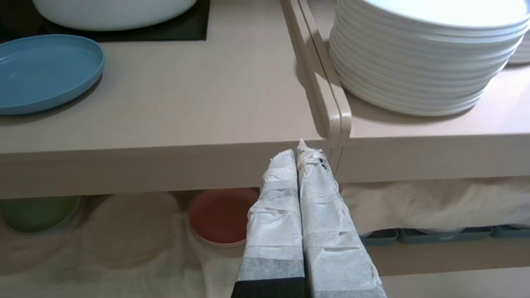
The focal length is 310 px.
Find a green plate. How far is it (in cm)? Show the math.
Position in the image: (40, 213)
Endpoints: (2, 217), (73, 213)
Span in the image = sqrt((73 - 2)^2 + (217 - 213)^2) = 71 px
Actual span ≈ 17.3 cm
Depth = focal length * actual span / span in the image = 310 * 17.3 / 71 = 75.5 cm
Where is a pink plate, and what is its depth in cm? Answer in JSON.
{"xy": [221, 216], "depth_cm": 77.7}
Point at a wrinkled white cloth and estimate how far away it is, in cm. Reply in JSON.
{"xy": [82, 288], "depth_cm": 69.9}
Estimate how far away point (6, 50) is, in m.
0.46
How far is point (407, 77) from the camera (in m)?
0.36
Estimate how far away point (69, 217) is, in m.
0.76
